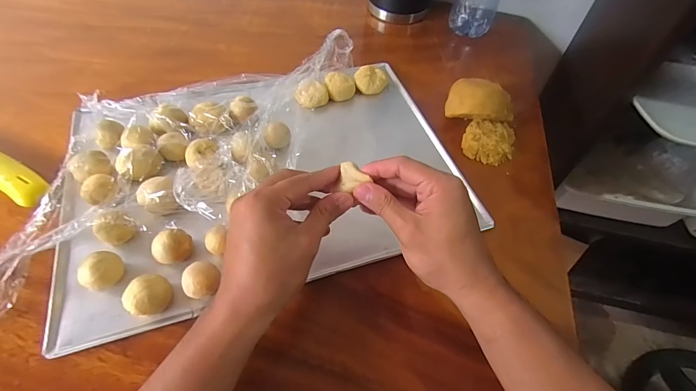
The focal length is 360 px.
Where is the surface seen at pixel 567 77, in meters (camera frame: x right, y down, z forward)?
(0.423, -0.228, 0.687)

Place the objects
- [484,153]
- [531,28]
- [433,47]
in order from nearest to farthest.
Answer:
[484,153] < [433,47] < [531,28]

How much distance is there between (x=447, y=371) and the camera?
32.1 centimetres

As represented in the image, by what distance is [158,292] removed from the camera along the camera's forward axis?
32.6 cm

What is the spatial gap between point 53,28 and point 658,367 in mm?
1684

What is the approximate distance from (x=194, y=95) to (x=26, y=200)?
0.22 metres

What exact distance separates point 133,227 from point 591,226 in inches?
35.56

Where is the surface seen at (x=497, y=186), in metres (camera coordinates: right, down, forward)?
(0.190, -0.011, 0.454)

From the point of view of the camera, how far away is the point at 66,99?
1.673 ft

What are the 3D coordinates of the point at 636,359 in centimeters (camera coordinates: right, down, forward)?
(86.8, 49.3, 107.1)

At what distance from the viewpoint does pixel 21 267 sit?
1.068 feet

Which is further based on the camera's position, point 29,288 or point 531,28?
point 531,28

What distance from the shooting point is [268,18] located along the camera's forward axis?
0.66 metres

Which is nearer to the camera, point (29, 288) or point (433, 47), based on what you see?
point (29, 288)

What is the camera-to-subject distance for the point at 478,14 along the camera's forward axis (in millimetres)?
687

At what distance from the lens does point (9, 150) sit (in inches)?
16.83

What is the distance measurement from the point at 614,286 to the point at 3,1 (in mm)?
1627

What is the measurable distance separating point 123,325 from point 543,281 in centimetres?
41.5

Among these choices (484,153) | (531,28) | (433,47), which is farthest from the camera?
(531,28)

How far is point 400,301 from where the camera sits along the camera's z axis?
1.182 feet

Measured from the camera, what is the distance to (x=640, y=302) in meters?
1.05

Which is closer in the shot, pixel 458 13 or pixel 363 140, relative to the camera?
pixel 363 140

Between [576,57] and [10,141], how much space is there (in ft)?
2.98
